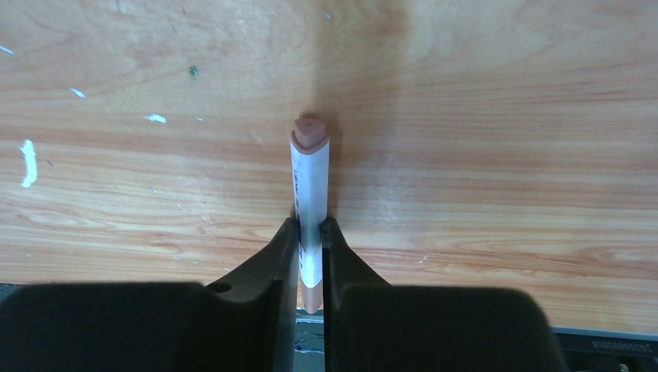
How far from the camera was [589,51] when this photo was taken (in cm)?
9.0

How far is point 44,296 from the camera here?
0.033 metres

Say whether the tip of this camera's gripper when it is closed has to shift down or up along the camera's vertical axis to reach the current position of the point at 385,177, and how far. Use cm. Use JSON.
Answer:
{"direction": "up", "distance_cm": 2.2}

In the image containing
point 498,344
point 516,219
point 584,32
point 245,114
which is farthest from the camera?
point 516,219

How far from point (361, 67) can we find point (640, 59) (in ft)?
0.250

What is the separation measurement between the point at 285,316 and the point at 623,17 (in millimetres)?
113

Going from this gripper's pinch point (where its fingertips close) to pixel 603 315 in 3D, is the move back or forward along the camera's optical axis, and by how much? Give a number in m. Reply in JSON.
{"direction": "forward", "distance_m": 0.037}

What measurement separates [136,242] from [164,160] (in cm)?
6.8

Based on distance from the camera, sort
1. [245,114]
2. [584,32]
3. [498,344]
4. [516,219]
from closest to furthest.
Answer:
[498,344] < [584,32] < [245,114] < [516,219]

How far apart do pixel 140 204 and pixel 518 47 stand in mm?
158

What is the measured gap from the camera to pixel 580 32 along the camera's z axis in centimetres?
8.7

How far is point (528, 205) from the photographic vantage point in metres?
0.133

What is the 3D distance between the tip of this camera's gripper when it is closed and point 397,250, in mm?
43

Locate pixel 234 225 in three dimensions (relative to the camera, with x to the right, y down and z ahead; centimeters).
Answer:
(-4.3, 1.9, 15.7)

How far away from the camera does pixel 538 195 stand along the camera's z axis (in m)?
0.128

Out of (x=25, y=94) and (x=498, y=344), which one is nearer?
(x=498, y=344)

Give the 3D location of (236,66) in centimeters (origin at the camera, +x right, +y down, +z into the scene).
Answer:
(-2.7, -3.6, 10.2)

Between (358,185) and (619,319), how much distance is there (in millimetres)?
180

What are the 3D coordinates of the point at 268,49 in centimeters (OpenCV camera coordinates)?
(-1.7, -4.0, 9.8)

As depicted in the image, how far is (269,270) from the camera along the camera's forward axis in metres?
0.087

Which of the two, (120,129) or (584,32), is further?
(120,129)

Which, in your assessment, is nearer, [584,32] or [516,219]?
[584,32]

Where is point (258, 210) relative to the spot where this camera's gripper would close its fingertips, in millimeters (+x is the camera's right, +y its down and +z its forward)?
(-24, -8, -2)

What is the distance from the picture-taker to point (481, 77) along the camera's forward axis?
98 mm

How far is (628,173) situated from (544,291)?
8.3 centimetres

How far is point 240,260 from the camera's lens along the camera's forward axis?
0.580ft

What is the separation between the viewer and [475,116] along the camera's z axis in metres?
0.107
